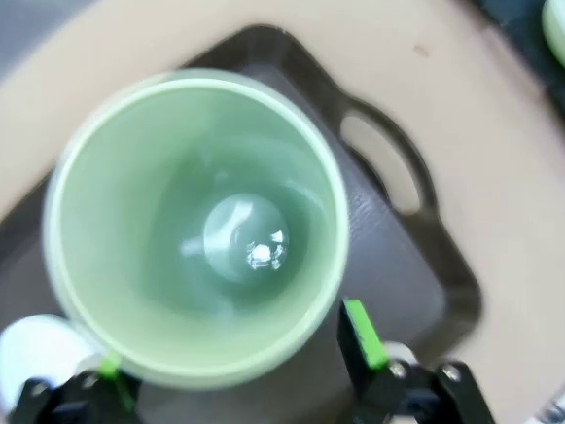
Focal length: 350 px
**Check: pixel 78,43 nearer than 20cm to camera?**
No

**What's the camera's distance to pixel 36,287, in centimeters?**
Approx. 25.4cm

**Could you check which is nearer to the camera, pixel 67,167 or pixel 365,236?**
Pixel 67,167

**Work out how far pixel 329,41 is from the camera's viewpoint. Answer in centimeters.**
Approx. 27.0cm

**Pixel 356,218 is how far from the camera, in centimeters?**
Approx. 25.5cm

